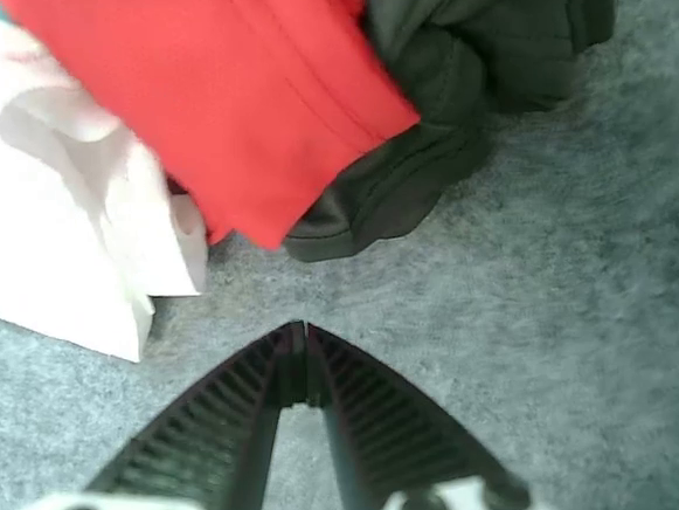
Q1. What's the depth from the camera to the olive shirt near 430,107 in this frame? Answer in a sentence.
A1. The distance from the camera to the olive shirt near 430,107 is 5.8 inches.

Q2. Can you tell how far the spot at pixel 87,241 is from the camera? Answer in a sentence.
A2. The camera is separated from the spot at pixel 87,241 by 6.1 inches.

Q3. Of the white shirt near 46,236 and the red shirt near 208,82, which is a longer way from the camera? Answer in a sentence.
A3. Of the white shirt near 46,236 and the red shirt near 208,82, the more remote from the camera is the white shirt.

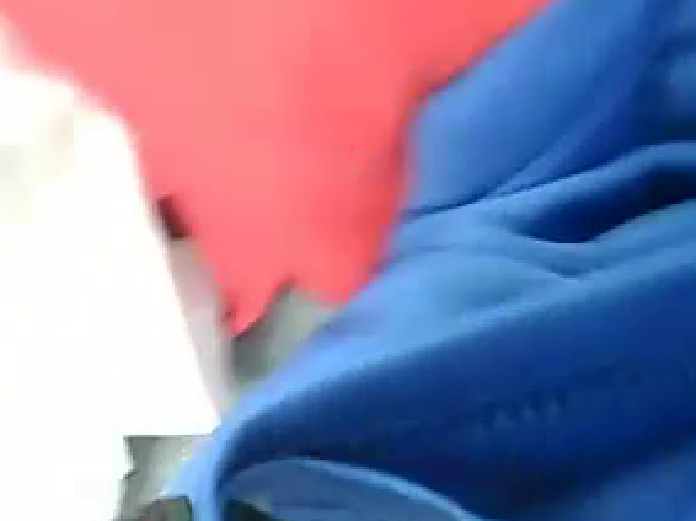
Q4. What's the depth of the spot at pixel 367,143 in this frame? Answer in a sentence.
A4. The distance from the camera to the spot at pixel 367,143 is 6.4 inches.

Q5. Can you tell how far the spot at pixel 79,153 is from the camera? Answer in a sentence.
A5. The camera is separated from the spot at pixel 79,153 by 6.8 inches.

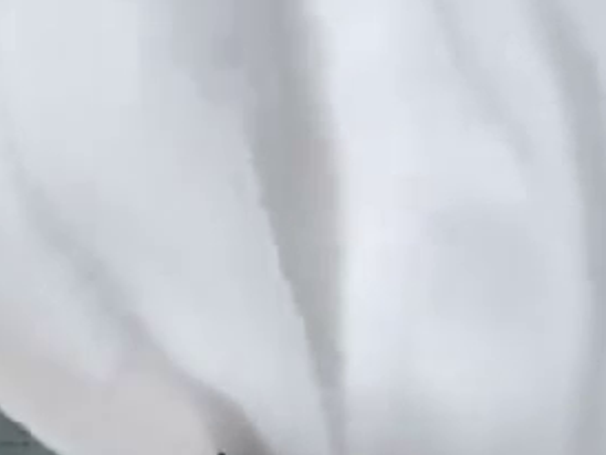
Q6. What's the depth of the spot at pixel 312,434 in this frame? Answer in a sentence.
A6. The distance from the camera to the spot at pixel 312,434 is 5.3 inches.

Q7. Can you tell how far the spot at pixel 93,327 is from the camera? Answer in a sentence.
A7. The camera is separated from the spot at pixel 93,327 by 4.9 inches.

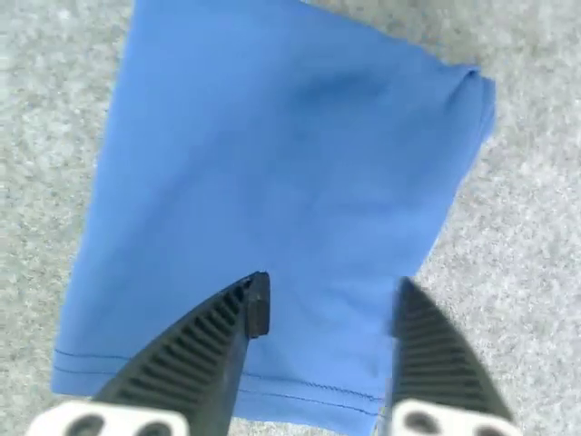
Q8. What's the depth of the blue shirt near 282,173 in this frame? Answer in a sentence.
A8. The distance from the camera to the blue shirt near 282,173 is 6.9 inches.

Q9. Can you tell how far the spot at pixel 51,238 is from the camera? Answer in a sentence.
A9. The camera is separated from the spot at pixel 51,238 by 7.0 inches.

